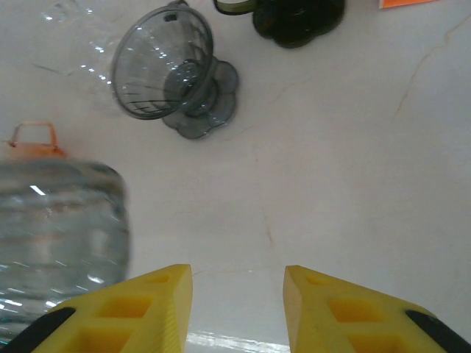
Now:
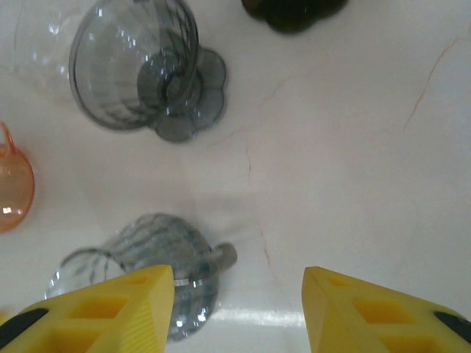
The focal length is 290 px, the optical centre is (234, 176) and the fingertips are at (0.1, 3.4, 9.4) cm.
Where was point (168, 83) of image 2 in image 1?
[189, 88]
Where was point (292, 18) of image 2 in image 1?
[295, 35]
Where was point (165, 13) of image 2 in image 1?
[189, 30]
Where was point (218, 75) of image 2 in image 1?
[232, 82]
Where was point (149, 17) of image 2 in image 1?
[176, 33]
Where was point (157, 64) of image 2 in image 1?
[181, 73]
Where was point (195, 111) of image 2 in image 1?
[211, 113]
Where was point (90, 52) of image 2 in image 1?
[128, 61]
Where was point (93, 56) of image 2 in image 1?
[130, 65]
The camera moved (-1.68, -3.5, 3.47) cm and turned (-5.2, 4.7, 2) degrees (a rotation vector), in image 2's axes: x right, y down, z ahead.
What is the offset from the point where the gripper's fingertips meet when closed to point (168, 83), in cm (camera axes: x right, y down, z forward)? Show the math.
Match in image 1: (189, 88)
Lens distortion: small
With the camera's turn undone = (189, 88) rotated by (5.2, -4.7, -2) degrees = (159, 59)
Shift in y = 59 - 83 = -24 px
Pixels from centre = 59 - 176 = -117 px
Depth = (focal length * move down - pixels from centre * move ahead) / shift = (290 * (-3.5) - (-117) * 3.47) / (-24) = (-1015 - (-405.99)) / (-24) = -609.01 / (-24) = 25.4 cm
Right of the camera = (x - centre x) * depth / focal length = (168 - 234) * 25.4 / 290 = -5.8 cm
Down from the camera = (y - centre y) * depth / focal length = (83 - 176) * 25.4 / 290 = -8.1 cm
From the fingertips = (right, down, depth) - fingertips = (-5.8, -8.1, 25.4) - (0.1, 3.4, 9.4) = (-5.9, -11.5, 16.0) cm
If I closed now, would that point be between the fingertips? no
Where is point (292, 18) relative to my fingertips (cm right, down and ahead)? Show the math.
Match in image 1: (295, 35)
Lens distortion: small
With the camera's turn undone = (295, 35) rotated by (5.2, -4.7, -2) degrees = (267, 1)
Shift in x = 267 - 292 = -25 px
Pixels from centre = 267 - 234 = 33 px
Depth = (focal length * move right - pixels from centre * move ahead) / shift = (290 * (-1.68) - 33 * 3.47) / (-25) = (-487.2 - 114.51) / (-25) = -601.71 / (-25) = 24.1 cm
Right of the camera ≈ 4.9 cm
Down from the camera ≈ -13.3 cm
From the fingertips = (right, down, depth) - fingertips = (4.9, -13.3, 24.1) - (0.1, 3.4, 9.4) = (4.8, -16.7, 14.7) cm
If I closed now, would that point be between the fingertips? no
